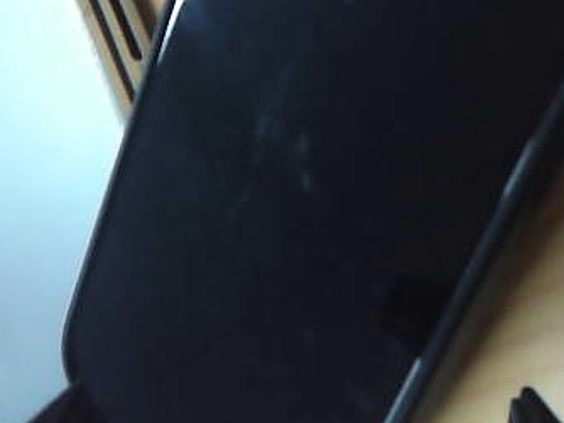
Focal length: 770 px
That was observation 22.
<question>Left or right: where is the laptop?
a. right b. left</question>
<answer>b</answer>
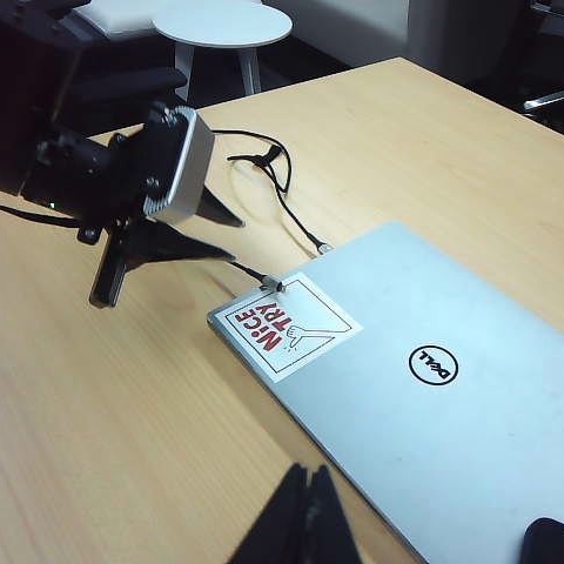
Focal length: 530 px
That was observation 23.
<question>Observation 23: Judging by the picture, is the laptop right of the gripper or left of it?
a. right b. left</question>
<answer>a</answer>
